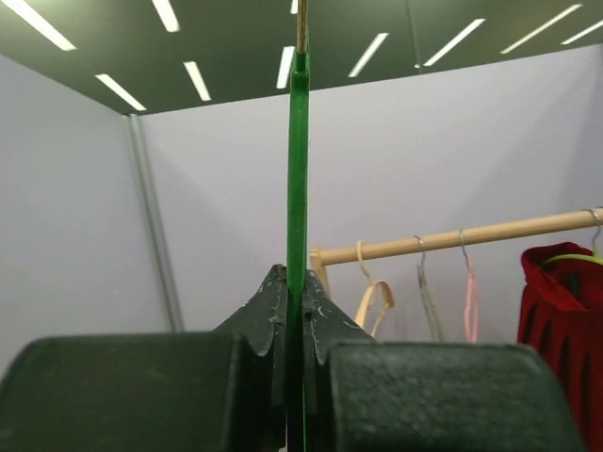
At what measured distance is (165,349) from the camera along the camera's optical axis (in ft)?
0.11

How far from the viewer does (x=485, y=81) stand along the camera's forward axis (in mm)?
904

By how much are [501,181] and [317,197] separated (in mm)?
472

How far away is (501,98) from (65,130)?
3.112 feet

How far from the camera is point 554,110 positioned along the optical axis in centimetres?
92.3

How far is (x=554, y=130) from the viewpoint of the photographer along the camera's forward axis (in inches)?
36.45

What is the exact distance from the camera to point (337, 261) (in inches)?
26.59

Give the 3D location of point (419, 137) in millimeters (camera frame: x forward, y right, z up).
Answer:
(898, 286, 227)

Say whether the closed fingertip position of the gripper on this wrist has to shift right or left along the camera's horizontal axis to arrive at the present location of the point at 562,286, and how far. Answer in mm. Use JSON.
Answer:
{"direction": "right", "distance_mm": 473}

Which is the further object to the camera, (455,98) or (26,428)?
(455,98)

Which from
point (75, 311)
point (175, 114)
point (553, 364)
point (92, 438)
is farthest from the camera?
point (175, 114)

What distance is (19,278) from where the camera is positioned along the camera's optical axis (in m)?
0.40

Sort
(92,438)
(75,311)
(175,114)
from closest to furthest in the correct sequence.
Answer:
(92,438)
(75,311)
(175,114)

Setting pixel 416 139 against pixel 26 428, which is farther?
pixel 416 139

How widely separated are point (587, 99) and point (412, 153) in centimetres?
48.6

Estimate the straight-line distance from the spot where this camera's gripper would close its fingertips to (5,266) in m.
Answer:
0.40

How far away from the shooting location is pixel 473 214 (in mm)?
923

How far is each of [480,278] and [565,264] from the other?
27.3 cm

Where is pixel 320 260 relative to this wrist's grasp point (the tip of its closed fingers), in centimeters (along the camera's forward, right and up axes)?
(52.6, 3.5, -3.7)

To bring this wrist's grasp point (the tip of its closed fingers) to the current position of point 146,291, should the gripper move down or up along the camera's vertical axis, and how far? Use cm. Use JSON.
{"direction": "down", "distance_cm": 10.9}

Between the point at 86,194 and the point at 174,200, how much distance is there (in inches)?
10.67

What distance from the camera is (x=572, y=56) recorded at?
36.20 inches

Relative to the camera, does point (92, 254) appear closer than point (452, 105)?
Yes

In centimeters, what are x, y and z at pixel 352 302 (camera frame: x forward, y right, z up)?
(90.9, 12.3, -18.1)

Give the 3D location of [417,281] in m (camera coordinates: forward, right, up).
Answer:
(0.923, 0.289, -0.130)

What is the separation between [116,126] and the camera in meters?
0.78

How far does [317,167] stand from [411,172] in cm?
23.3
